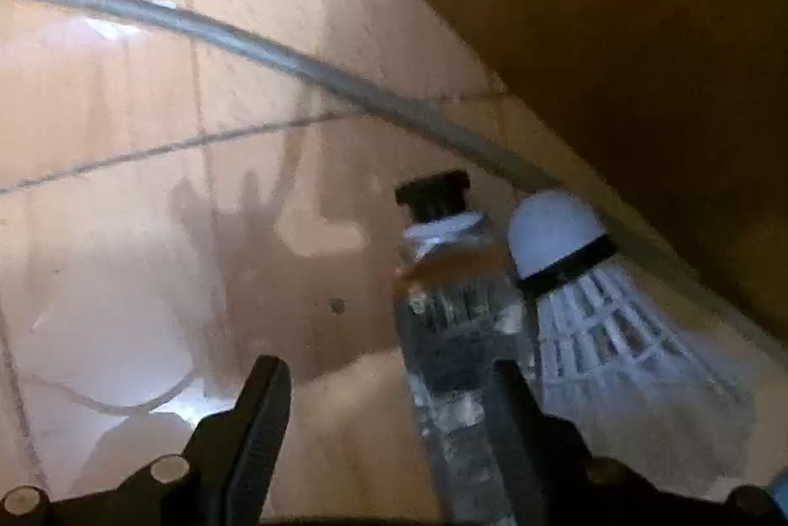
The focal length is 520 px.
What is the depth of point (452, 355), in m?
0.124
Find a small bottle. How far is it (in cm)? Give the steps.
Position in the image: (457, 300)
Edge pixels: (405, 366), (532, 340)
Span in the image = √((532 − 405)² + (366 − 340)²) = 130 px
Actual span ≈ 3.3 cm
Depth = focal length × actual span / span in the image = 520 × 3.3 / 130 = 13.2 cm
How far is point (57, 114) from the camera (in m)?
0.128
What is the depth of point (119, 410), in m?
0.127
